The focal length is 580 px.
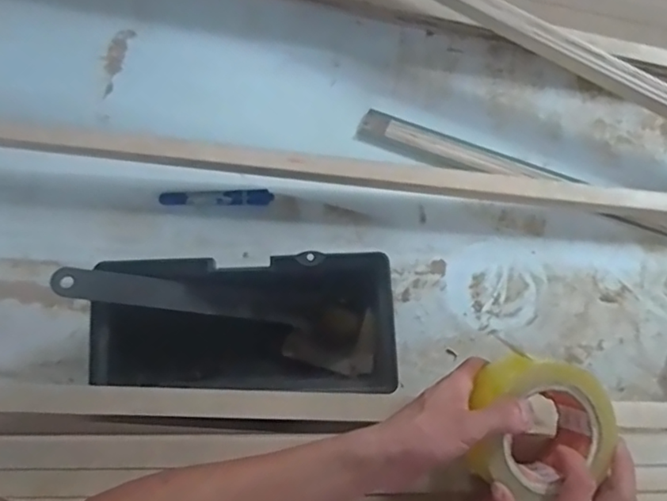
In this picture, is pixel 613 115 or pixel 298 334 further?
pixel 613 115

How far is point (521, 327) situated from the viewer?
682 millimetres

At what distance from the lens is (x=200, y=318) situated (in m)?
0.614

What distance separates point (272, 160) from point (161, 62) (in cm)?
23.9

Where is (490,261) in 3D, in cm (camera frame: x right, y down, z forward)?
(19.0, 1.4, 70.4)

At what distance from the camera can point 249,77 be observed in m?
0.787

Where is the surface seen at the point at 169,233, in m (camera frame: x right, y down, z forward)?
(-0.202, -0.021, 0.719)

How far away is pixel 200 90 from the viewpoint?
785 millimetres

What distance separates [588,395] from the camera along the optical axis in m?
0.482

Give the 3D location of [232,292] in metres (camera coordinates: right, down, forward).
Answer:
(-0.106, 0.043, 0.610)

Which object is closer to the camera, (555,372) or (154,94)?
(555,372)

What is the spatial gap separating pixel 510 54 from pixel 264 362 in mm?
515

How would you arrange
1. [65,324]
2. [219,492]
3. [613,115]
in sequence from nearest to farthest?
[219,492] < [65,324] < [613,115]

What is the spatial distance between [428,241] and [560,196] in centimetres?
16.1

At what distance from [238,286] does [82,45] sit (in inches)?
16.71

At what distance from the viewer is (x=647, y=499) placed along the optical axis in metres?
0.514

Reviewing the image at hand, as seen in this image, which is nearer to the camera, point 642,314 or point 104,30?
point 642,314

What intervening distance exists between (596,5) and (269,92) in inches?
16.96

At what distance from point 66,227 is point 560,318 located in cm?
59.9

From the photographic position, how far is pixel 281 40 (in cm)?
78.9

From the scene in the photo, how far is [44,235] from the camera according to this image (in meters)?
0.704

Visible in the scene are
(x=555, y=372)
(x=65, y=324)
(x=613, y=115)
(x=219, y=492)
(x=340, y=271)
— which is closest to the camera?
(x=219, y=492)

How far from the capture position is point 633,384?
0.665 meters
